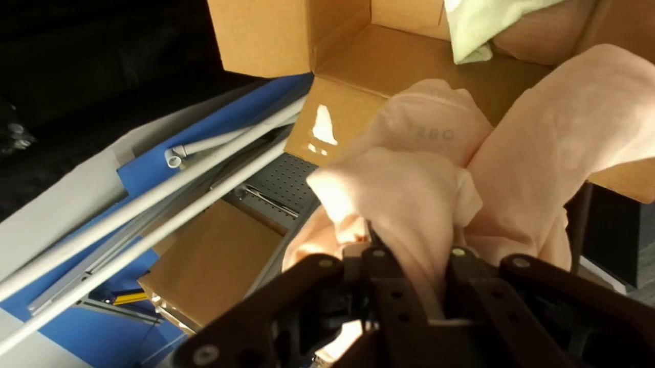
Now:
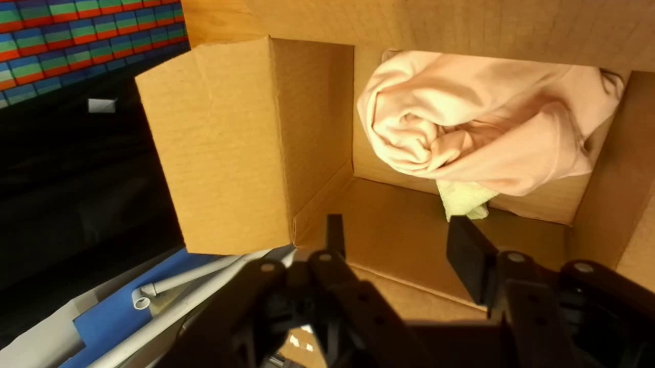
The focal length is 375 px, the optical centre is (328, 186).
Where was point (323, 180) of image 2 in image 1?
[342, 18]
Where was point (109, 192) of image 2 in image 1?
[144, 37]
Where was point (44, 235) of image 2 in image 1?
[92, 71]
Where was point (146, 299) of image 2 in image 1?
[178, 158]
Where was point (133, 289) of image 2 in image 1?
[166, 149]
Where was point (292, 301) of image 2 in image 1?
on the gripper
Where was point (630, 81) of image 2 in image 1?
out of view
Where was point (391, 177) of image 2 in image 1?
[406, 23]
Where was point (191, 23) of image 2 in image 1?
out of view
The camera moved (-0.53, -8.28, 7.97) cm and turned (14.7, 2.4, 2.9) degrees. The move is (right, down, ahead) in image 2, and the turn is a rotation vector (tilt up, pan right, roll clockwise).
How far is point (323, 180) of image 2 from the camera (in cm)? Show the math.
Match in image 1: (342, 18)
Lens distortion: small
Corrected for the turn = (342, 18) rotated by (-14.7, -2.4, -2.9) degrees = (320, 124)
Disparity in y = 124 - 180 = -56 px
Pixels from centre = 124 - 186 = -62 px
Depth = (focal length × move down - pixels from centre × move ahead) / disparity = (375 × (-8.28) - (-62) × 7.97) / (-56) = (-3105 - (-494.14)) / (-56) = -2610.86 / (-56) = 46.6 cm
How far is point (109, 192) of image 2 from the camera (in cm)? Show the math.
Match in image 1: (144, 37)
Lens distortion: small
Corrected for the turn = (144, 37) rotated by (-14.7, -2.4, -2.9) degrees = (132, 147)
Disparity in y = 147 - 192 = -45 px
Pixels from centre = 147 - 186 = -39 px
Depth = (focal length × move down - pixels from centre × move ahead) / disparity = (375 × (-8.28) - (-39) × 7.97) / (-45) = (-3105 - (-310.83)) / (-45) = -2794.17 / (-45) = 62.1 cm
